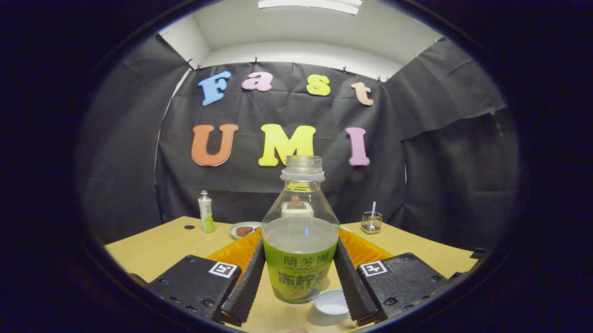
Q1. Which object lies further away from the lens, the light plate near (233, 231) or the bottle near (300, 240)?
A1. The light plate

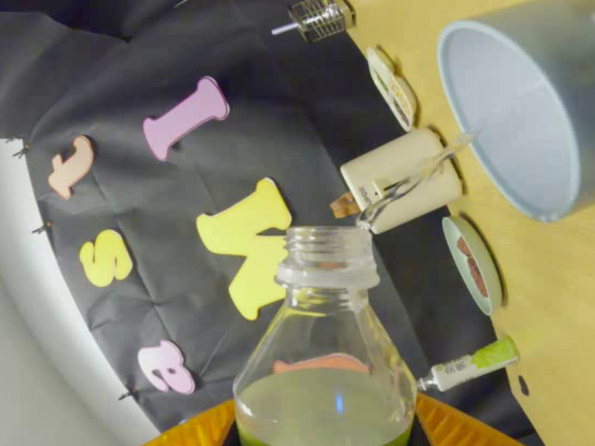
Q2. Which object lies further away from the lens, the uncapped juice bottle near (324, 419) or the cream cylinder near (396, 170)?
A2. The cream cylinder

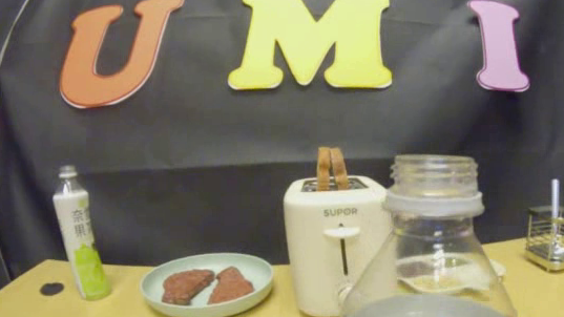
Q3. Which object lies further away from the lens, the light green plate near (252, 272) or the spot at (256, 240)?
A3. The spot at (256, 240)

